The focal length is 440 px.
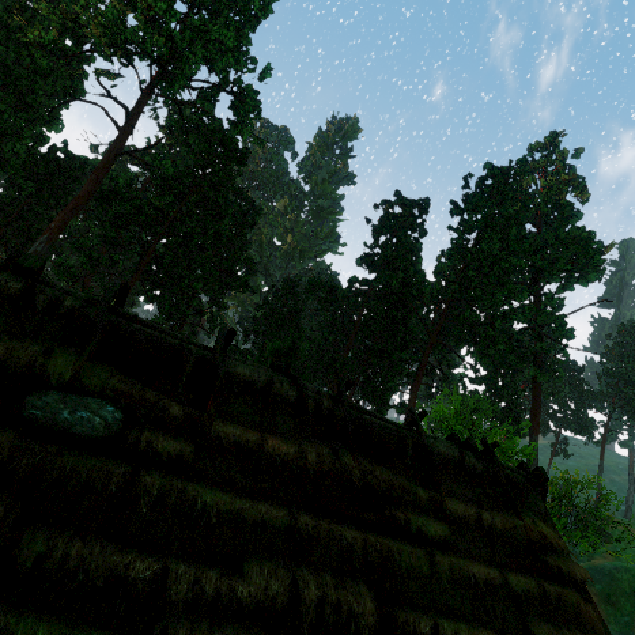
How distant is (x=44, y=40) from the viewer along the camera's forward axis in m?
32.6

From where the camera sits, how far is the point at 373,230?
48347 mm

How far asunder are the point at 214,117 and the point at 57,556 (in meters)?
47.1

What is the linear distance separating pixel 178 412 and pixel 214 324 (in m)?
40.5

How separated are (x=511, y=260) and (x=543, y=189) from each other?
825 inches

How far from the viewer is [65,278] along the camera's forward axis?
32.6 meters

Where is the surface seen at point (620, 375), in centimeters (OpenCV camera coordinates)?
(4722, 911, 6490)

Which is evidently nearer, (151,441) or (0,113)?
(151,441)

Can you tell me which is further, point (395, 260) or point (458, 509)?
point (395, 260)

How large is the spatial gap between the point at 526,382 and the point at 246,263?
4690 cm

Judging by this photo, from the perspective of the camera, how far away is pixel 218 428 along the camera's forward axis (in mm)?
5732

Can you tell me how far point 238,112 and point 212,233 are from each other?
1064 centimetres

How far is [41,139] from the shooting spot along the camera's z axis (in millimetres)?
43365

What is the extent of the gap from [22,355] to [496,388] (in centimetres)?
5431

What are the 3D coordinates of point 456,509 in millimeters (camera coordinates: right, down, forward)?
(2283, 3147, 6935)

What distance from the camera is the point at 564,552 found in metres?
7.72

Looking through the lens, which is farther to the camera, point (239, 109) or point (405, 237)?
point (405, 237)

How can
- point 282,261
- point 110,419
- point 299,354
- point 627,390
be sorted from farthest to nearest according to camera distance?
point 282,261, point 627,390, point 299,354, point 110,419

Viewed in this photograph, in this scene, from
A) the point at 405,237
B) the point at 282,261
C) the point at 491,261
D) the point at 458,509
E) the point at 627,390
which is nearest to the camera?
the point at 458,509

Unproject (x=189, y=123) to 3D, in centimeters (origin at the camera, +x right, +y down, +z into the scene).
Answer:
(-1272, -1949, 4506)

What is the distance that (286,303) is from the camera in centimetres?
4804

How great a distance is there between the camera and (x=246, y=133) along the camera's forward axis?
40.2 m

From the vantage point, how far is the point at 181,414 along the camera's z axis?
5614 mm
